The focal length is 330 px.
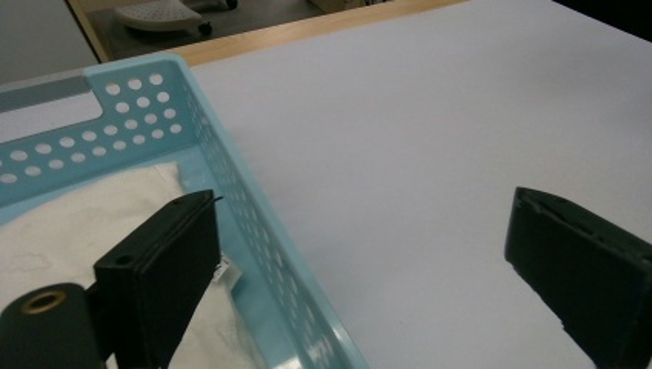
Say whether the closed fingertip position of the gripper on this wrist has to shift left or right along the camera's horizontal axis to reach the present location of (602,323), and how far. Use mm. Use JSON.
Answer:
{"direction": "right", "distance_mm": 45}

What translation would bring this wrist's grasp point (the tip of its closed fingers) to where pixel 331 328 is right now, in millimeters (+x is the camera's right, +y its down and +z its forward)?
(-8, 47, 12)

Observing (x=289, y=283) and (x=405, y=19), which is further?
(x=405, y=19)

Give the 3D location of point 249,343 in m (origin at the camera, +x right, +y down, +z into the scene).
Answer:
(-0.044, 0.091, 0.190)

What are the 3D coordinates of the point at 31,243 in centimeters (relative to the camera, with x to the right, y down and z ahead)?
(-16.6, 3.3, 18.6)

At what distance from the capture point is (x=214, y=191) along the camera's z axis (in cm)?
26.8

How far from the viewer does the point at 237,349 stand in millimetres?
175

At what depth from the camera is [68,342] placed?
0.05 metres

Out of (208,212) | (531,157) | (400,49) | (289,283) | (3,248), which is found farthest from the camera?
(400,49)

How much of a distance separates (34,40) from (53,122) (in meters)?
1.10

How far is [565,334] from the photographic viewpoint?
0.21 meters

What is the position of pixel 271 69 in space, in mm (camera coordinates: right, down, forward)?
(-64, -134, 390)

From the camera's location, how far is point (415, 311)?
21.4cm

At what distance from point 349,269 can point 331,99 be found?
197mm

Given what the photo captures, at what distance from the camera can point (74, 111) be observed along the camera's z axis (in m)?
0.33

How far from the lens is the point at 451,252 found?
0.24 meters

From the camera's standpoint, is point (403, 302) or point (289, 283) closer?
point (289, 283)

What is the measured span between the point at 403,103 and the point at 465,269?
19.1 centimetres

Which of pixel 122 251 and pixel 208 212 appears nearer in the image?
pixel 122 251

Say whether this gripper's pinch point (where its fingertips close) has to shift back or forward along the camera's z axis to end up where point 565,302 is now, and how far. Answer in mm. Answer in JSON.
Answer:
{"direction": "back", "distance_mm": 40}

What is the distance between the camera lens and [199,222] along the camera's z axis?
0.268 ft

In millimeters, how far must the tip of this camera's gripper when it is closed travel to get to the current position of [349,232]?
140

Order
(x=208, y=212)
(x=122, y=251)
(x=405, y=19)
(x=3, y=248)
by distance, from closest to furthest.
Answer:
(x=122, y=251), (x=208, y=212), (x=3, y=248), (x=405, y=19)

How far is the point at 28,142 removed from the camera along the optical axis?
0.24 meters

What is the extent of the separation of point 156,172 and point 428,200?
0.20m

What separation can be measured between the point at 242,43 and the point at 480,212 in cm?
38.4

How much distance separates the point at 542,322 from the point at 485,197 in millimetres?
100
